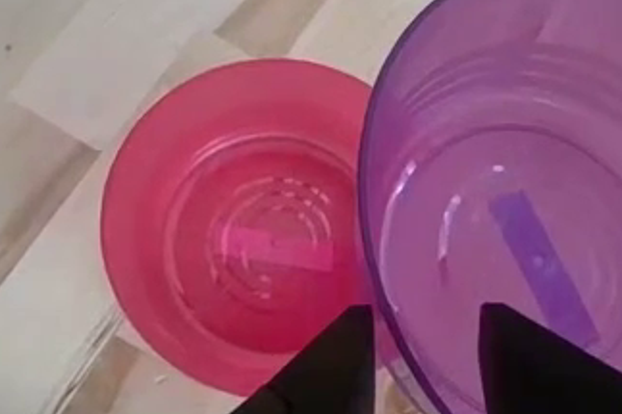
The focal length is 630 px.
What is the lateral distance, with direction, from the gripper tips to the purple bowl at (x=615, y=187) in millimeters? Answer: right by 52
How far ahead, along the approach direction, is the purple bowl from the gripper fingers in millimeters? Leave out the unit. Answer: 63
